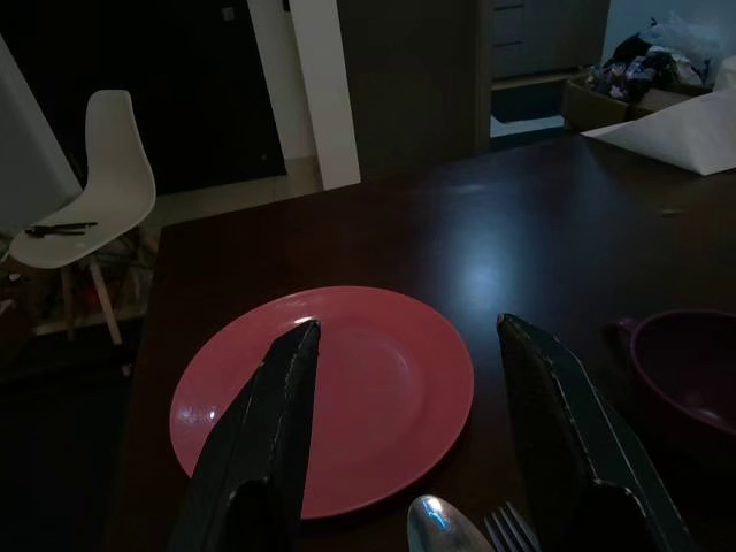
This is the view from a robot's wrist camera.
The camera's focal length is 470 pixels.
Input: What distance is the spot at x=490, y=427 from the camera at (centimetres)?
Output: 29.9 centimetres
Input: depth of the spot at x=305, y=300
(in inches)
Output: 16.1 inches
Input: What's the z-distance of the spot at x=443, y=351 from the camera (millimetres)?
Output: 342 millimetres
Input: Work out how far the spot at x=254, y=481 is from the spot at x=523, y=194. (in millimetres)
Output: 563 millimetres
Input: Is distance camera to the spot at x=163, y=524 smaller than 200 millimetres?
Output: nope
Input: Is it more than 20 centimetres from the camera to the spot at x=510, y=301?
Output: yep
